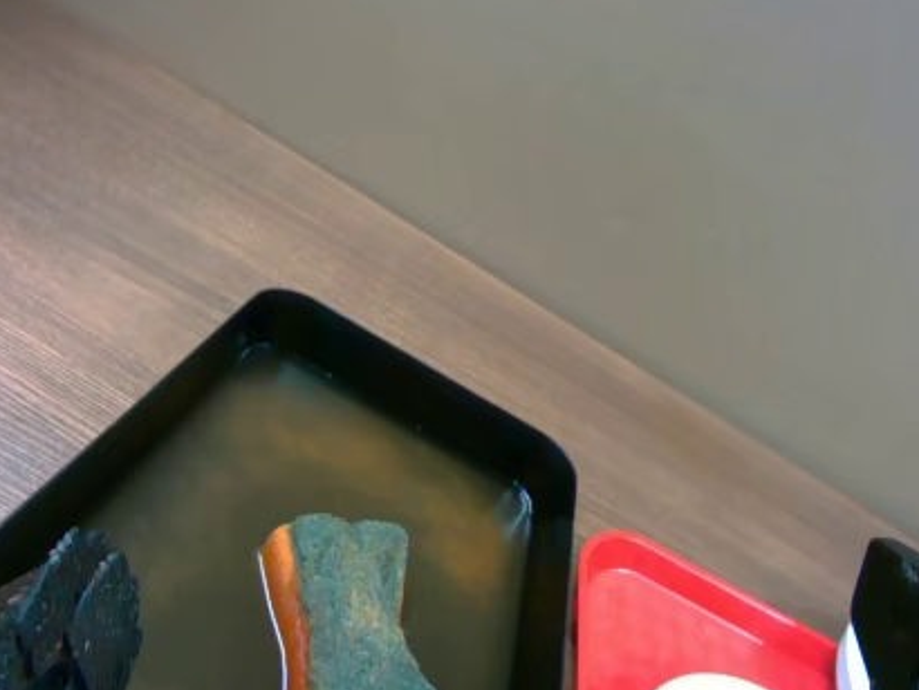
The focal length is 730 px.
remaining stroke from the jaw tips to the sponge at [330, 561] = 13 centimetres
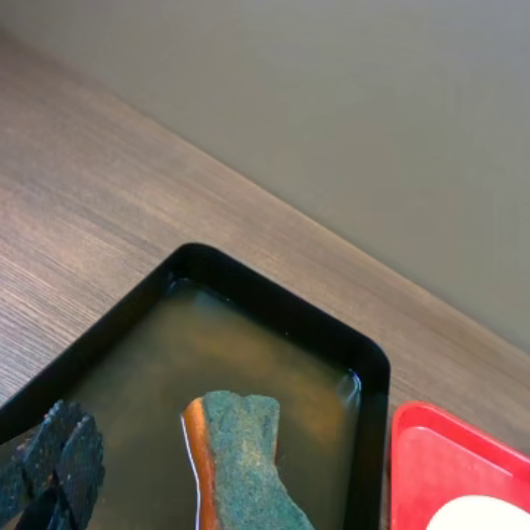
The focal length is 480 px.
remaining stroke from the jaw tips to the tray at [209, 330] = 23 centimetres
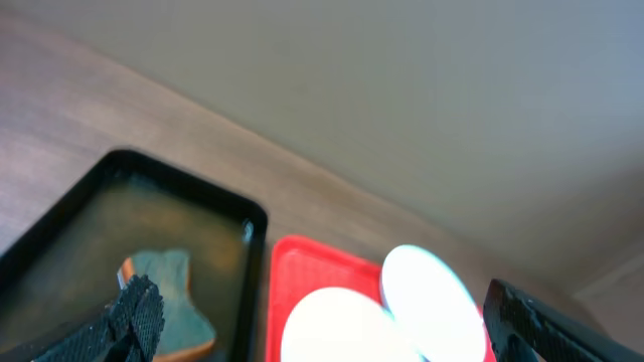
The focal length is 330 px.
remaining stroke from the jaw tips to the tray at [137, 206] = 23 centimetres
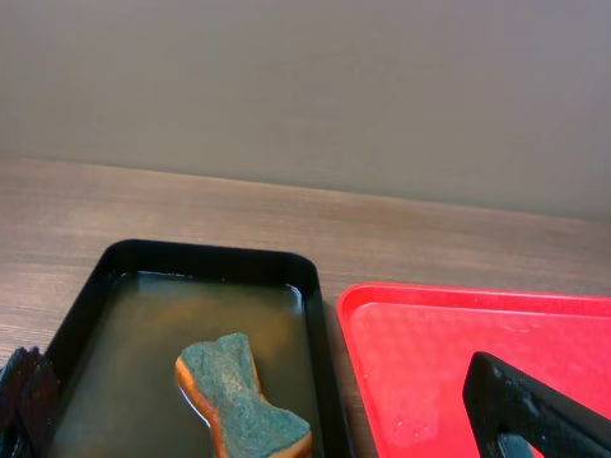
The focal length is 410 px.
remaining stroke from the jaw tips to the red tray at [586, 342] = 23 centimetres
